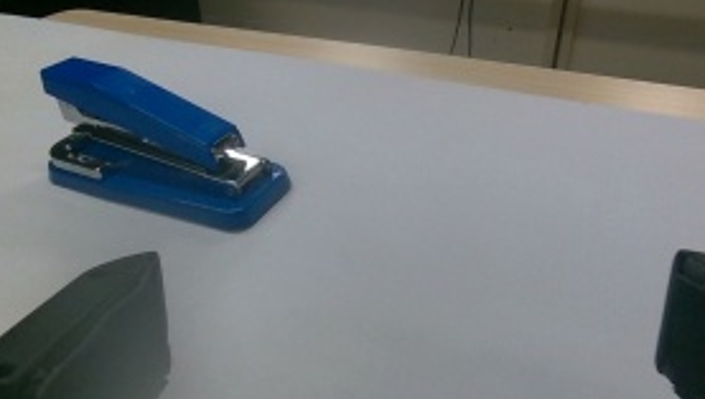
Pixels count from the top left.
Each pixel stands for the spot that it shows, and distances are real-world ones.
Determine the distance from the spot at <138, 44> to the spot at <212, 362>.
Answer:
Approximately 37.0 cm
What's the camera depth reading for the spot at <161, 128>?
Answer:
Approximately 26.7 cm
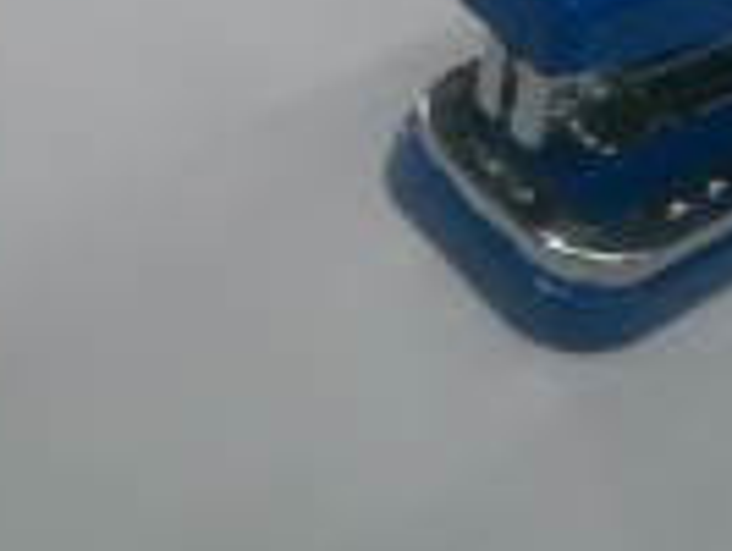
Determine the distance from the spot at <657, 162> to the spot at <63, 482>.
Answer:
Approximately 10.6 cm
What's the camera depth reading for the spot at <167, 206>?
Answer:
Approximately 21.2 cm
